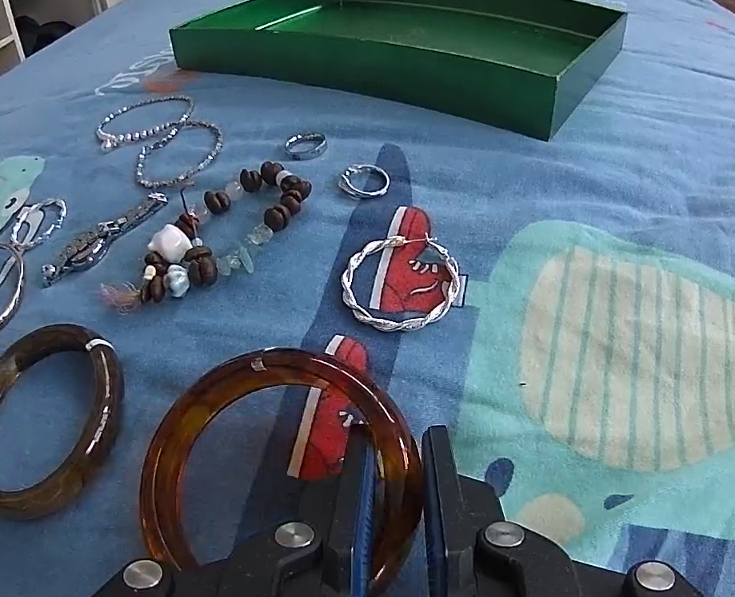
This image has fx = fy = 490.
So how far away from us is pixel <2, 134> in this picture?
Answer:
34.9 cm.
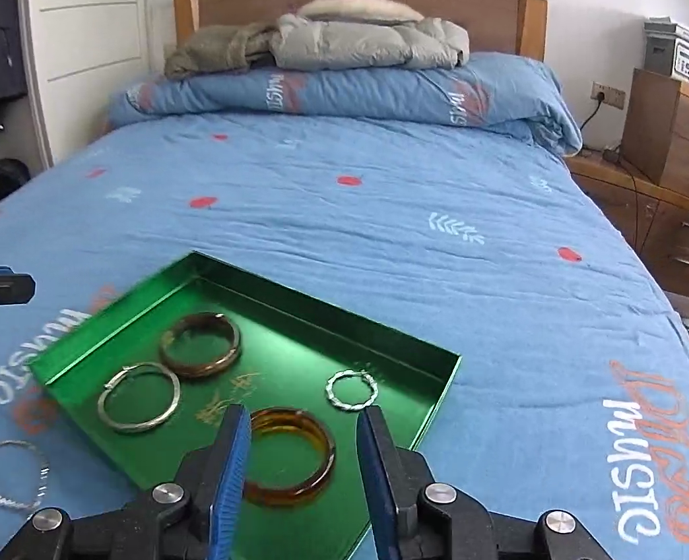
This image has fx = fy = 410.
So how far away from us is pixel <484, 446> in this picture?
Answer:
27.7 cm.
